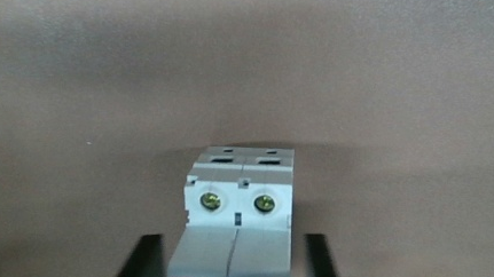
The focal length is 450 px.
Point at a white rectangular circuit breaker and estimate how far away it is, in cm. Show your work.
Pixel: (236, 259)
Edges: (173, 255), (291, 259)
Span in the image = sqrt((291 - 173)^2 + (259 - 255)^2) = 118 px
Physical span: about 3.6 cm
Depth = focal length * physical span / span in the image = 450 * 3.6 / 118 = 13.7 cm
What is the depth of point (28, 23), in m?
0.182
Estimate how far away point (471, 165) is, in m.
0.178
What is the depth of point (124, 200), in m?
0.195
